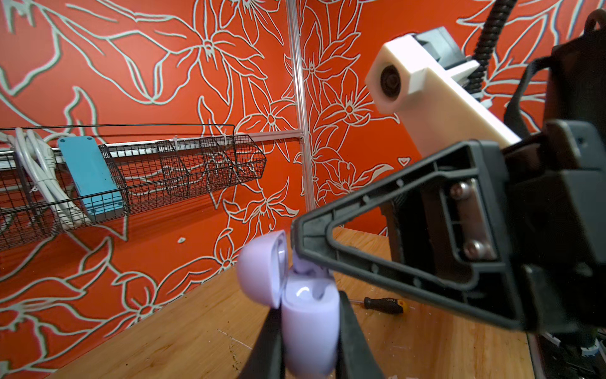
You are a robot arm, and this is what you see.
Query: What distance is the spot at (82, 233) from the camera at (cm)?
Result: Looks like 46.5cm.
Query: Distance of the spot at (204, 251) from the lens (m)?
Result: Around 0.674m.
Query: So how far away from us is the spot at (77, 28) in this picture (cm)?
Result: 43.8cm, roughly.
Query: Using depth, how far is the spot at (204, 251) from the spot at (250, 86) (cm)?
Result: Approximately 55.4cm.
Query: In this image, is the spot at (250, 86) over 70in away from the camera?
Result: No.
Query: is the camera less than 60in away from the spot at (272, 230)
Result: Yes.
